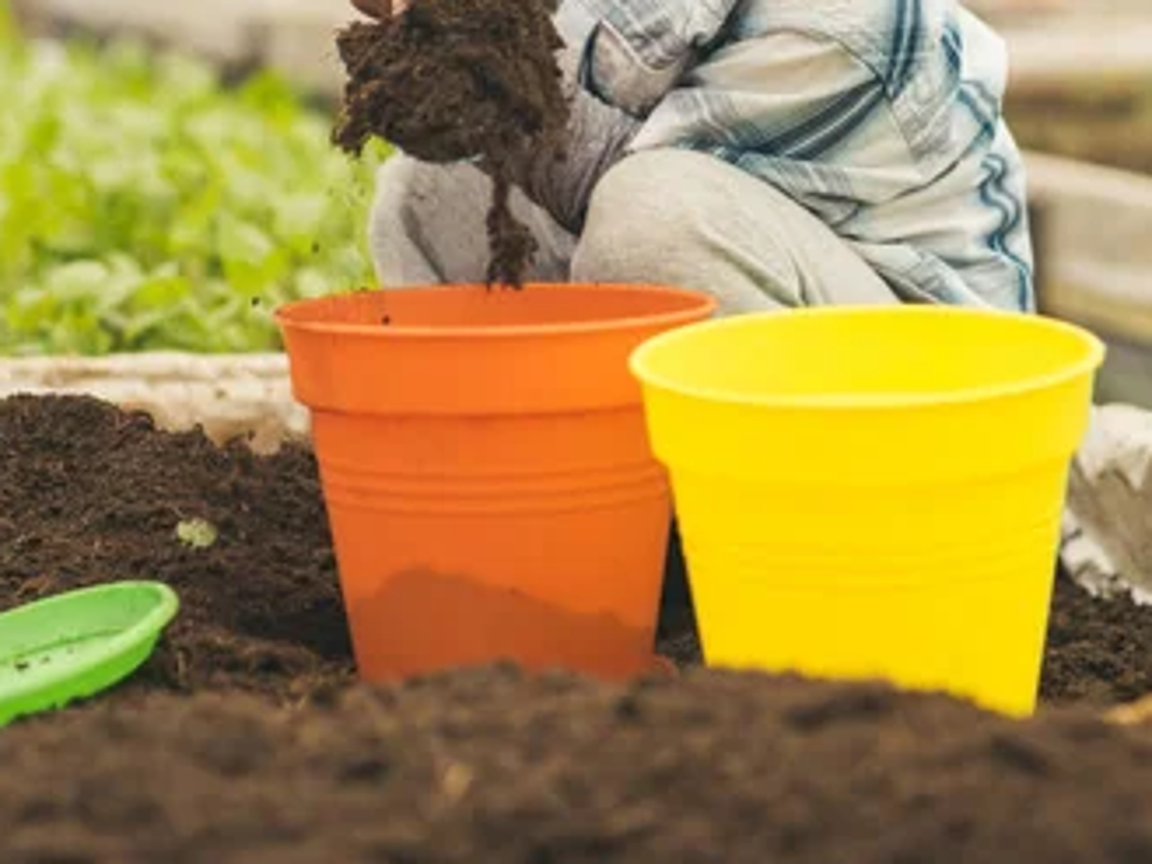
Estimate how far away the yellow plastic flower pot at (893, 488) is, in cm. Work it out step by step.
Edges: (629, 364), (1102, 364)
Actual size ≈ 31.1 cm
Size in pixels = 1102 - 629 = 473 px
Focal length ≈ 2410 px
Depth = focal length × actual size / size in pixels = 2410 × 31.1 / 473 = 158.5 cm
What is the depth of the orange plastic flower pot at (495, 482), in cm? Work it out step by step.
Edges: (276, 314), (711, 314)
Actual size ≈ 32.1 cm
Size in pixels = 711 - 276 = 435 px
Depth = focal length × actual size / size in pixels = 2410 × 32.1 / 435 = 177.8 cm
